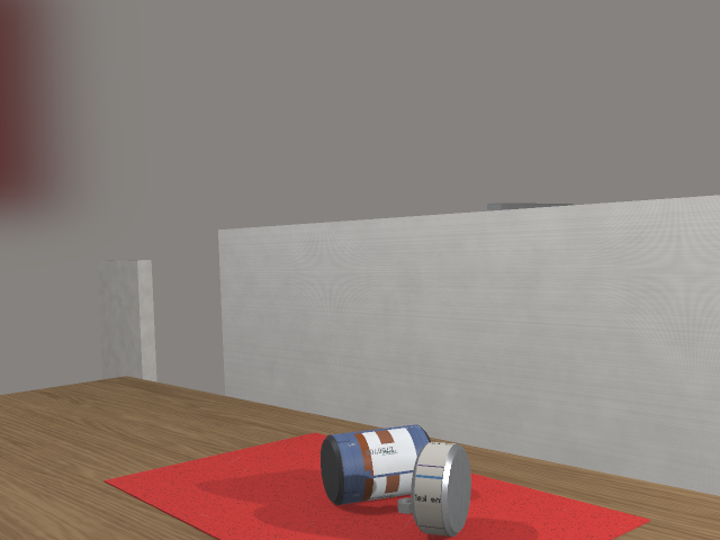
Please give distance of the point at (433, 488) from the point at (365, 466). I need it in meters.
0.126 m
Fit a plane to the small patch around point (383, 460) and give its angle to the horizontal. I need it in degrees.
70°
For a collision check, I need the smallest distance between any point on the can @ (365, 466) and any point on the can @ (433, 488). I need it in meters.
0.049 m
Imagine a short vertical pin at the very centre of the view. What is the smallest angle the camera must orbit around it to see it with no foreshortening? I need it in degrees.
2°
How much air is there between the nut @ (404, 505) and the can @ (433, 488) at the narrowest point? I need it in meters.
0.032 m
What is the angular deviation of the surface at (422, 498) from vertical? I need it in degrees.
3°
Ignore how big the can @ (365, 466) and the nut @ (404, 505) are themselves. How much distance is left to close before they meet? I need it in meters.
0.014 m
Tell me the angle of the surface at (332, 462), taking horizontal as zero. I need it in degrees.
89°
